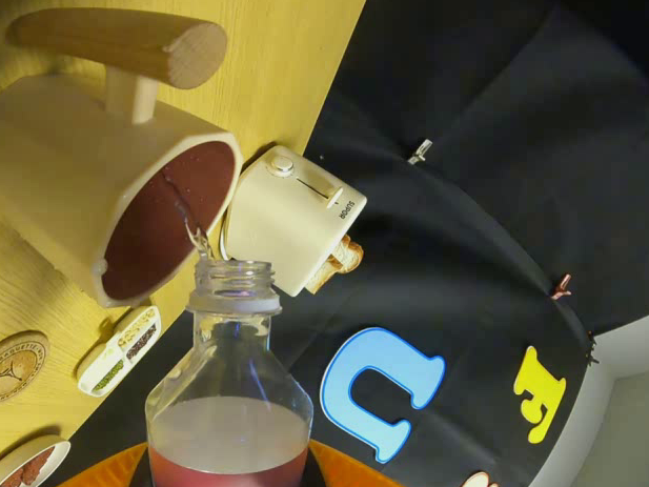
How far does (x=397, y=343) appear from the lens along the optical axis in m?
0.822

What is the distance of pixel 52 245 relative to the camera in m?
0.076

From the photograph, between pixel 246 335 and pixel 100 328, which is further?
pixel 100 328

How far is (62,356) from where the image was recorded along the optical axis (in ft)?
0.790

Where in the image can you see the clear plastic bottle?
(229,435)

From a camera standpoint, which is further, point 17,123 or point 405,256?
point 405,256

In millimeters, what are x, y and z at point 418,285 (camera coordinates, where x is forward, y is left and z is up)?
(937, -265, -123)

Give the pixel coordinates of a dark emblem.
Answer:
(7, 369)

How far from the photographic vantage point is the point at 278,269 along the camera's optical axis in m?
0.525

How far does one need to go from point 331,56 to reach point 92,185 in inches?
23.29

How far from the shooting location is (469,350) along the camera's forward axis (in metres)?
0.895

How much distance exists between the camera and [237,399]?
0.292ft

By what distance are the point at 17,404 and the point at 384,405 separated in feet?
2.441

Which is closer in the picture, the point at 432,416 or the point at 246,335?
the point at 246,335

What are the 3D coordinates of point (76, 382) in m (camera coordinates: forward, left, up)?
(0.282, 0.274, -0.174)

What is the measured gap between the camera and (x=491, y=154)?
0.967 m

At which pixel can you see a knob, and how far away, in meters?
(281,165), 0.458 meters

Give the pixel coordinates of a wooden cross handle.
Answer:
(126, 42)

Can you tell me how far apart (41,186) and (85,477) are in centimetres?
11.3

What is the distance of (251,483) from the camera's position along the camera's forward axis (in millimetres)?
79

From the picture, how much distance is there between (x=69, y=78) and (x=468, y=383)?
1041mm
